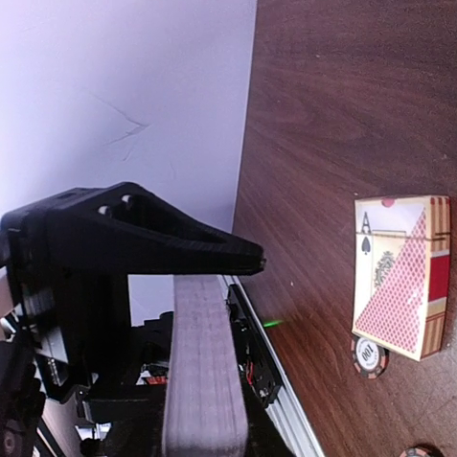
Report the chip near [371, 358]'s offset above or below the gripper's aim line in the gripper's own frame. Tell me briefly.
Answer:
Shift 8.2 cm down.
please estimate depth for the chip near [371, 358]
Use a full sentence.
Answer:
The distance from the camera to the chip near [371, 358] is 20.0 cm.
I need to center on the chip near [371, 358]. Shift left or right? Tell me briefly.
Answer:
The chip near [371, 358] is positioned to the gripper's right.
